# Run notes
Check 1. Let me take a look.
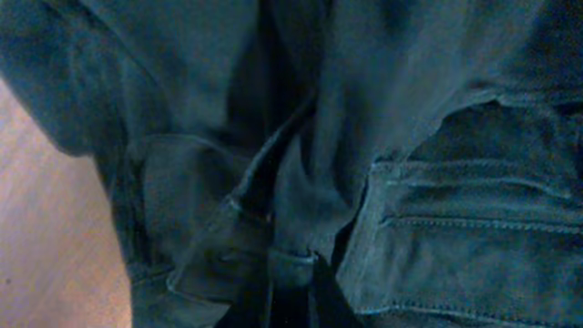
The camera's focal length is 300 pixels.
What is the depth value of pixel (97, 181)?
roughly 11.3 in
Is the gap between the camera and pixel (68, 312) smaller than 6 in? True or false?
false
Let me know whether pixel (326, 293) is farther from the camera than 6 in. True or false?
false
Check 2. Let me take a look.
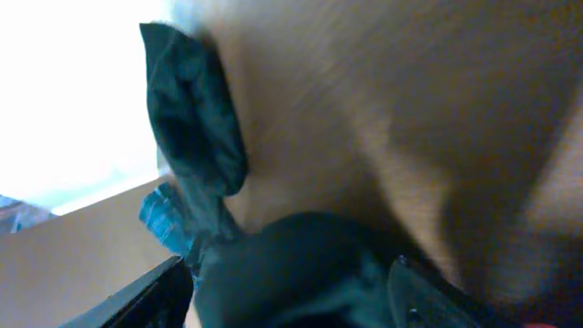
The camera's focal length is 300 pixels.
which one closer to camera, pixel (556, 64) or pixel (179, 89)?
pixel (556, 64)
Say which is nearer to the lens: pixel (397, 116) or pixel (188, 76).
pixel (397, 116)
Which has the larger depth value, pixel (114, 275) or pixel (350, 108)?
pixel (114, 275)
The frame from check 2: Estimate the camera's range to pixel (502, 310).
roughly 4.8 in
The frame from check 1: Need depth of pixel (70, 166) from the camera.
roughly 11.6 in
